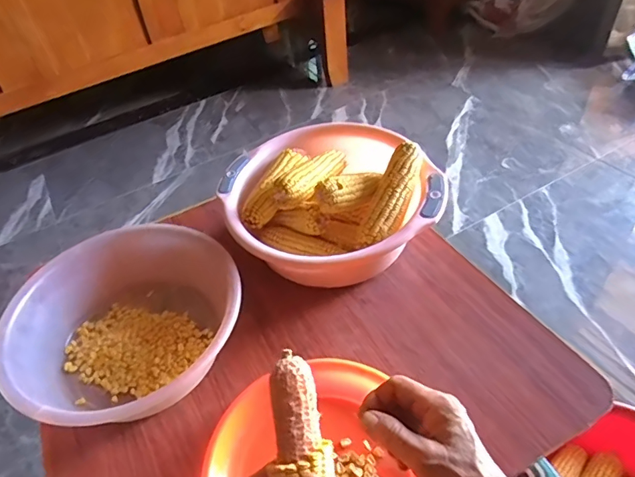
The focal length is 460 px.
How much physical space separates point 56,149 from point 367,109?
1.351 metres

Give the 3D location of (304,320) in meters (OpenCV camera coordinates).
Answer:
(-0.019, 0.112, 0.632)

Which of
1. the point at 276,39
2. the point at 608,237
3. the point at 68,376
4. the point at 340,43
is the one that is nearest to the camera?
the point at 68,376

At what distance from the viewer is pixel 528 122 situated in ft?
7.002

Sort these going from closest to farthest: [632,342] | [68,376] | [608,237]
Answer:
[68,376] < [632,342] < [608,237]

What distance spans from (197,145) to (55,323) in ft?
4.387

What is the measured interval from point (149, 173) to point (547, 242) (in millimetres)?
1401

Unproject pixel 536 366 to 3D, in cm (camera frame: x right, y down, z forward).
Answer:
(25.3, 14.8, 55.4)

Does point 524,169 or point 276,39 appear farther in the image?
point 276,39

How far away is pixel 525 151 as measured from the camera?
6.315ft

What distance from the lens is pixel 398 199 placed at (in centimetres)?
62.6

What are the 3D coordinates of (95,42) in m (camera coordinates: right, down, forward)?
(-0.767, -0.675, 1.560)

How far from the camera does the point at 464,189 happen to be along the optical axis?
65.65 inches

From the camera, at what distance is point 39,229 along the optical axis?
1470 millimetres

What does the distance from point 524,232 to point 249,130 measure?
42.74 inches

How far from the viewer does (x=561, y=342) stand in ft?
1.865

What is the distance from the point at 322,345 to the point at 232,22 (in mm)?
1649

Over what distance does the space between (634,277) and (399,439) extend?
1.336m

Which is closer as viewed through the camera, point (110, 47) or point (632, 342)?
point (632, 342)

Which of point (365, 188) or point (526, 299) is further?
point (526, 299)

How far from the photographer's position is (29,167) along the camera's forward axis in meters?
1.808

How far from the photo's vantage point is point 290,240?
2.177ft

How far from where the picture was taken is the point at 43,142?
1.854m
